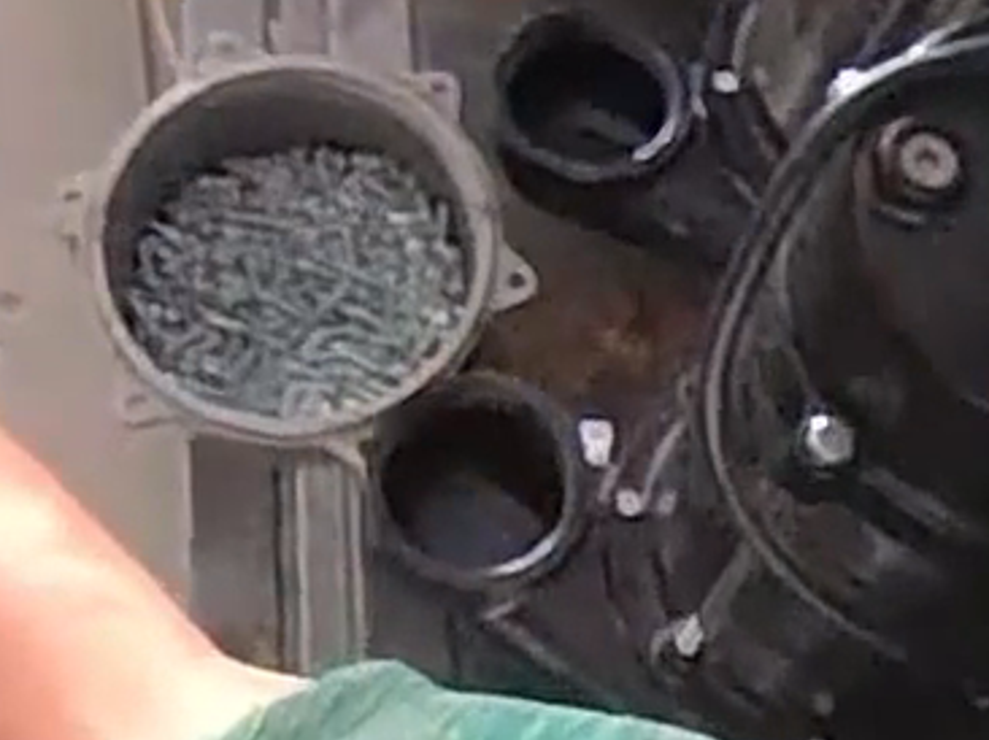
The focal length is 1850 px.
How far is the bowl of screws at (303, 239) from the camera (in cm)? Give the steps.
Opposite edges: (84, 268), (529, 268)
Physical size ≈ 16.9 cm
Apparent size = 529 − 84 = 445 px
Depth = focal length × physical size / apparent size = 1850 × 16.9 / 445 = 70.3 cm
